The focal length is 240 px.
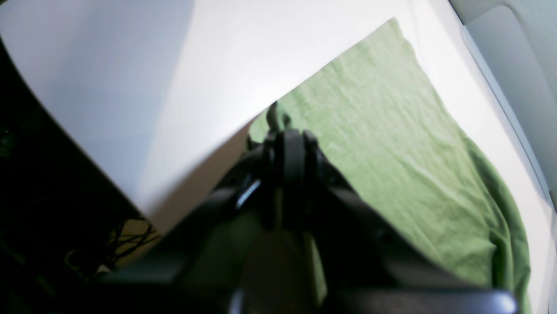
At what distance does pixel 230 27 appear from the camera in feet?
0.82

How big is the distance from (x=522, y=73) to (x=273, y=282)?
736 millimetres

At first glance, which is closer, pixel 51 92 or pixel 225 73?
pixel 51 92

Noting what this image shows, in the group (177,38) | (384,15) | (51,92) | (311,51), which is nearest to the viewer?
(51,92)

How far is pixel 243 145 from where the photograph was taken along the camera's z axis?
0.21 meters

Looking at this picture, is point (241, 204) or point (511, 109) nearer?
point (241, 204)

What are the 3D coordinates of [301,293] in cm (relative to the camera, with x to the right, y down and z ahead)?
(1.8, 10.5, 18.1)

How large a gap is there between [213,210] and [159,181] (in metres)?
0.12

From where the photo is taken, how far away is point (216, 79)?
223 millimetres

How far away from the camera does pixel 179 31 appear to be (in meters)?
0.22

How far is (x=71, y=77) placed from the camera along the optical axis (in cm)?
16.6

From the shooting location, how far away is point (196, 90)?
210mm

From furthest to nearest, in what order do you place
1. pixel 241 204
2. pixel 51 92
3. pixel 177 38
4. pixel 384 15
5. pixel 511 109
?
pixel 511 109 > pixel 384 15 > pixel 177 38 > pixel 51 92 > pixel 241 204

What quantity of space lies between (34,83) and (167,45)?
0.10 metres

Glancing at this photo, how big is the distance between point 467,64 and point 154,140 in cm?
66.1

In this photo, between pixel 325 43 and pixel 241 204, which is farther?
pixel 325 43

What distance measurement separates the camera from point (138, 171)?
0.17 m

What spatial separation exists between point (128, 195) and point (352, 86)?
0.882ft

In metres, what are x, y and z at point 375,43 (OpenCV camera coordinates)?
(0.151, -0.176, 0.368)

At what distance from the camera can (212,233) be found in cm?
6.4

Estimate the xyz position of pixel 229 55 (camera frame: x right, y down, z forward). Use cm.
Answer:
(-4.8, -10.0, 23.9)

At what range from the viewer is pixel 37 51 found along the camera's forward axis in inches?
6.36

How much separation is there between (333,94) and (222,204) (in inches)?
9.64
